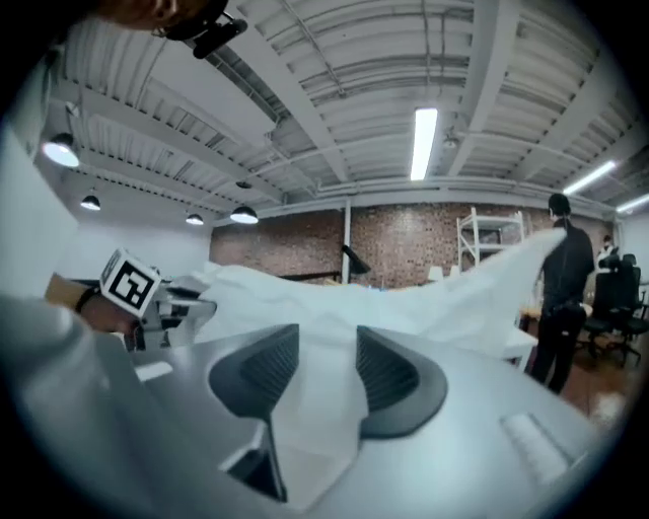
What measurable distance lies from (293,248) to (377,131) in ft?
9.536

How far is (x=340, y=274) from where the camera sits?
10.056 feet

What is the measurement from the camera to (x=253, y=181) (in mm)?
2885

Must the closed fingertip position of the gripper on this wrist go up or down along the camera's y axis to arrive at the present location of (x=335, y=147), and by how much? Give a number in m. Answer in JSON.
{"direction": "up", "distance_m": 1.359}

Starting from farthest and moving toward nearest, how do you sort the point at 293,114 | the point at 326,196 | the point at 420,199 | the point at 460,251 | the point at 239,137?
the point at 326,196 → the point at 420,199 → the point at 460,251 → the point at 239,137 → the point at 293,114

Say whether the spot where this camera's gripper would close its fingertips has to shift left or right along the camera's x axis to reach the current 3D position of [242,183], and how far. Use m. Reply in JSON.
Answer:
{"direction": "left", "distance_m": 1.432}

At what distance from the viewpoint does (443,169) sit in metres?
2.060

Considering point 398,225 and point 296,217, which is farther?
point 296,217

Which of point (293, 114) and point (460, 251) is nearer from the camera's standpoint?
point (293, 114)

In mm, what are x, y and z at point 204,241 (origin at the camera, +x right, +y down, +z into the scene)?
(-4692, -388, 4949)

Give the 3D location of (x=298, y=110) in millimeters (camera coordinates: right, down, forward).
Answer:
(-298, -1519, 1282)

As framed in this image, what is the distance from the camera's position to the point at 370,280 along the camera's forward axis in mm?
2830

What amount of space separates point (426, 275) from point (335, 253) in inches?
71.69

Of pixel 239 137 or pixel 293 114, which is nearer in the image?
pixel 293 114

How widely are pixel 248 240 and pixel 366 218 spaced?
11.299 ft

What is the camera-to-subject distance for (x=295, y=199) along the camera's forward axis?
3844mm

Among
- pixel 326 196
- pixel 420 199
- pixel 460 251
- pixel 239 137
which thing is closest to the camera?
pixel 239 137

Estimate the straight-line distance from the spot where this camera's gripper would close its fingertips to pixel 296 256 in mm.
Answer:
3541

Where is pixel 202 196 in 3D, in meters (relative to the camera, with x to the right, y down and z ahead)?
(-3.433, -1.544, 3.400)

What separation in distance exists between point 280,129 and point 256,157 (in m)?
0.878

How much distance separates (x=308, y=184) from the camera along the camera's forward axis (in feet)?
10.439

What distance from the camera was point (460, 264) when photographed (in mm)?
2120

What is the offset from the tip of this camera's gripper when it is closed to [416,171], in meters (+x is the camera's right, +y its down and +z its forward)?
(1.185, -1.103, 1.590)

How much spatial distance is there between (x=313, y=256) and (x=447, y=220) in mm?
2817

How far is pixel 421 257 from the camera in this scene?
8.227ft

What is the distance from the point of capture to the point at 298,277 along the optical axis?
70.50 inches

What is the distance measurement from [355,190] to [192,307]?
116.76 inches
